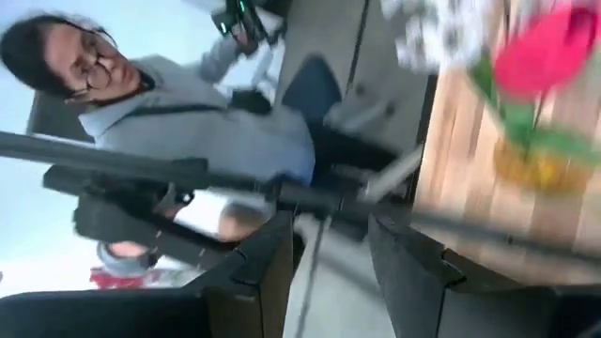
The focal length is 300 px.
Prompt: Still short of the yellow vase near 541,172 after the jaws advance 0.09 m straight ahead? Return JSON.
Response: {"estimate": true}

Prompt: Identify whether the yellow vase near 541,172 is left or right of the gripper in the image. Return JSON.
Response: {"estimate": "right"}

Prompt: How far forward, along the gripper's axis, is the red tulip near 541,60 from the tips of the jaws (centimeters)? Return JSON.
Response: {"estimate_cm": 2.1}

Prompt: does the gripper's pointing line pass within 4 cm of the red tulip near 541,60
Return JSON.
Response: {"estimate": false}

